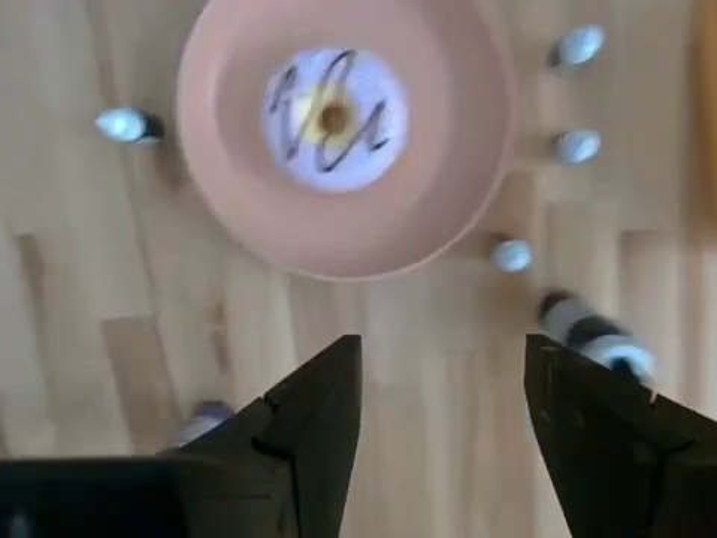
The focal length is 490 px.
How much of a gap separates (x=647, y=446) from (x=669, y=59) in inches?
12.45

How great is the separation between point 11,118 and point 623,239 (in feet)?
1.317

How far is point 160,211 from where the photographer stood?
12.89 inches

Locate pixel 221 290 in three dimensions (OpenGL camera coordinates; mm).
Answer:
(-91, -15, -333)

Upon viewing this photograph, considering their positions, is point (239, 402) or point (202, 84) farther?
point (239, 402)

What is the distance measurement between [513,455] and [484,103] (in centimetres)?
23.8

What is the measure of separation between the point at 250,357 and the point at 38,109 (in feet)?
0.678

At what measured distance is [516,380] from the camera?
325mm

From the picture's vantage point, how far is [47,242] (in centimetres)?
33.6

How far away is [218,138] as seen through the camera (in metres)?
0.302

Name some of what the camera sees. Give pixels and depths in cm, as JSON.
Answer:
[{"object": "black bottle", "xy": [589, 332], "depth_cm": 24.6}]

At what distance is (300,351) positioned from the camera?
0.336 metres

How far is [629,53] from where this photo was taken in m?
0.286

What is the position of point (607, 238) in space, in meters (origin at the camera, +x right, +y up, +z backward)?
(0.164, 0.020, -0.305)

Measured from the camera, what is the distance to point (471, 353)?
12.80 inches

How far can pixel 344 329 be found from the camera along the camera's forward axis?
1.086 ft

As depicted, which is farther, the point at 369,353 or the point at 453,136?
the point at 369,353
